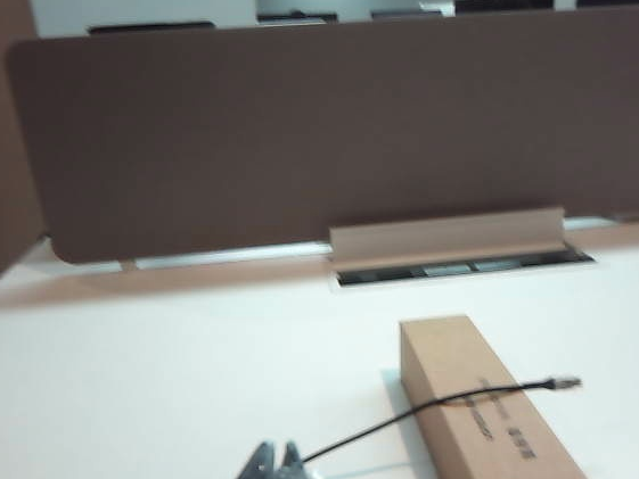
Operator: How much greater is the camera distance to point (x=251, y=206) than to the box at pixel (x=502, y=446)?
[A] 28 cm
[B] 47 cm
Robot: [B]
